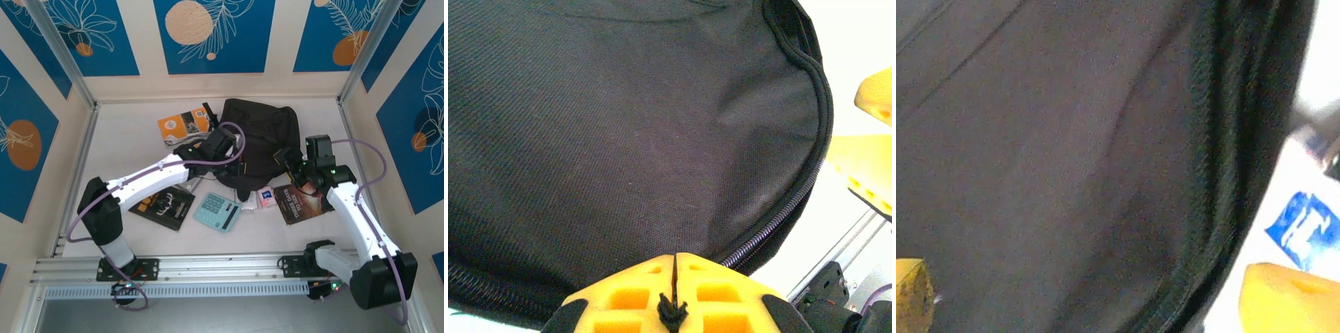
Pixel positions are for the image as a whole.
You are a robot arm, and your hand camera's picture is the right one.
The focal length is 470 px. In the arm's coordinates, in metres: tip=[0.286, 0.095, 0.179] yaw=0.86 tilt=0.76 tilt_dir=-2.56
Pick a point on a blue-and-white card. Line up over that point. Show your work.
Blue-and-white card: pixel (1309, 229)
Spot straight below the gripper: (1331, 118)
Offset right in the picture ≈ 0.002 m
Offset up in the picture ≈ -0.048 m
Picture right, in the arm's axes = (cos(yaw), sin(yaw)) = (cos(0.86), sin(0.86)) = (0.652, 0.758)
Picture up, in the arm's axes = (-sin(yaw), cos(yaw)) = (-0.758, 0.652)
Move = offset right * picture right + offset up * picture up = 0.002 * (0.652, 0.758) + (-0.048) * (-0.758, 0.652) = (0.038, -0.030) m
New position = tip + move = (0.286, 0.095) + (0.038, -0.030) = (0.324, 0.065) m
Length of the move = sqrt(0.038^2 + (-0.030)^2) = 0.048 m
Lined up to begin with (within 0.02 m)? 0.048 >= 0.02, so no
